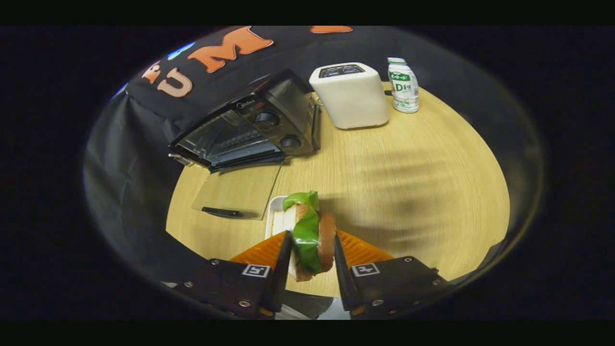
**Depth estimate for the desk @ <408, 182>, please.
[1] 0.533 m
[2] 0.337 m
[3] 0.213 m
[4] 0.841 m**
3

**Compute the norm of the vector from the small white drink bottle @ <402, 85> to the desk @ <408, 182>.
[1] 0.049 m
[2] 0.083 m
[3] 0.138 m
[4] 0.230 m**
4

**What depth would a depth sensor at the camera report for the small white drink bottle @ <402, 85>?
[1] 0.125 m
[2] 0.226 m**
2

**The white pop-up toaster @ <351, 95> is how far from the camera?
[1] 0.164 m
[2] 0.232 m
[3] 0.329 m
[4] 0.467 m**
2

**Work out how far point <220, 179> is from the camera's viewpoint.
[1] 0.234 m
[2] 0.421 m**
2

